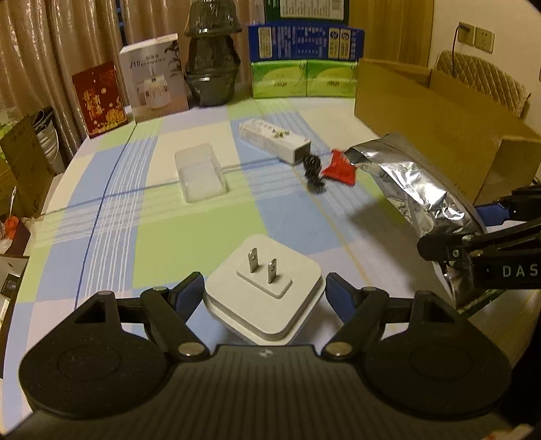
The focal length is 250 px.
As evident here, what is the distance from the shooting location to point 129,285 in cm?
21.3

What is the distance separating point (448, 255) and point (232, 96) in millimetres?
549

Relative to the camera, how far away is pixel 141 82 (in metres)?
0.436

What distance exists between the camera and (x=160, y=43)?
1.297 feet

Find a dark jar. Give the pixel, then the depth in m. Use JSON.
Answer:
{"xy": [211, 61], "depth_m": 0.447}

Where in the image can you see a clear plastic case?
(201, 174)

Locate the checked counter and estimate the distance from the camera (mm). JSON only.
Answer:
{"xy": [162, 237], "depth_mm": 259}

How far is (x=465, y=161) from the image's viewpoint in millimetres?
224

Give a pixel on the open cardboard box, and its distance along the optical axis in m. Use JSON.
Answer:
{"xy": [423, 111], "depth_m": 0.275}

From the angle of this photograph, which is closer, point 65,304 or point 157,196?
point 65,304

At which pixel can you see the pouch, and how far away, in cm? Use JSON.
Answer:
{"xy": [416, 182], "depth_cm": 15.5}

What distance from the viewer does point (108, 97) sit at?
430 mm

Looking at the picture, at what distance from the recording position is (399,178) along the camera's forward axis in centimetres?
16.2

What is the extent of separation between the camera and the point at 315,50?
0.475 m

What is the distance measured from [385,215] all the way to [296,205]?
10.6 centimetres

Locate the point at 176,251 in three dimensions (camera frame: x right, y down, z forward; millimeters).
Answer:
(-90, 36, 244)

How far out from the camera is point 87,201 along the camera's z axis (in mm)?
311

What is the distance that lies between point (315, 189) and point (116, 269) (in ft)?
0.813

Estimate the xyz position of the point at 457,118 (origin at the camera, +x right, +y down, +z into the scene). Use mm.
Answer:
(226, -113, 217)

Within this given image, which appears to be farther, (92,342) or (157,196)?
(157,196)

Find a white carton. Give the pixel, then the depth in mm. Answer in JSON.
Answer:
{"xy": [274, 138], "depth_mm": 353}

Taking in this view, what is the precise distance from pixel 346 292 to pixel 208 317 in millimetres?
125

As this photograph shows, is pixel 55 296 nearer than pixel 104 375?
No
